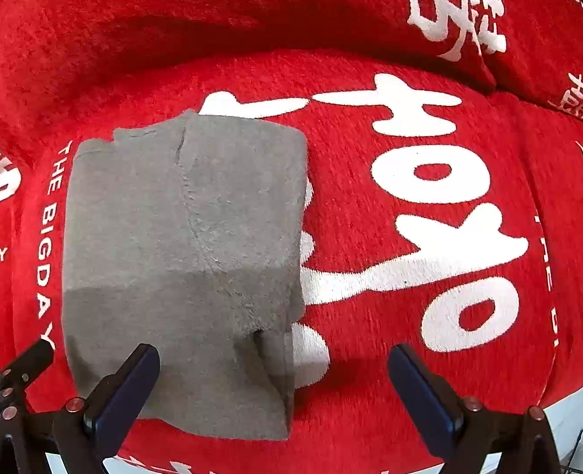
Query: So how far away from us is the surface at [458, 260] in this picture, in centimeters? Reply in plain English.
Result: Relative to the camera, the surface at [458, 260] sits at a depth of 20.4cm.
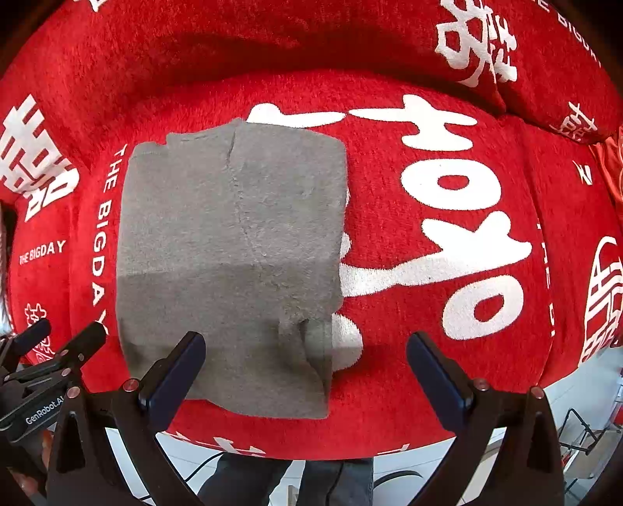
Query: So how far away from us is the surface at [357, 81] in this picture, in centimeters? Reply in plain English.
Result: Relative to the camera, the surface at [357, 81] sits at a depth of 24.0cm.
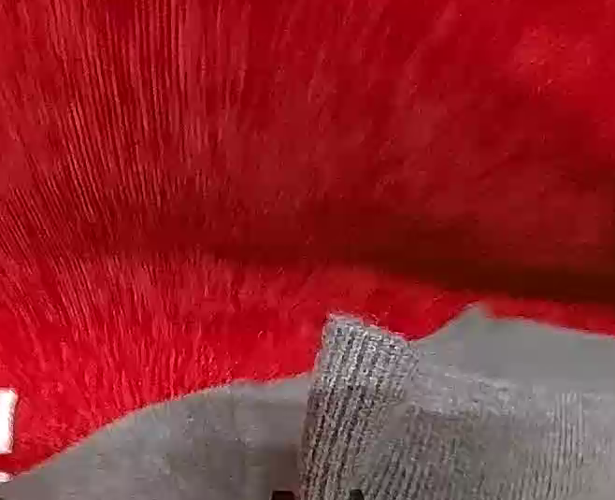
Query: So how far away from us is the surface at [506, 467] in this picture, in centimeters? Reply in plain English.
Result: Relative to the camera, the surface at [506, 467] sits at a depth of 14.0cm.
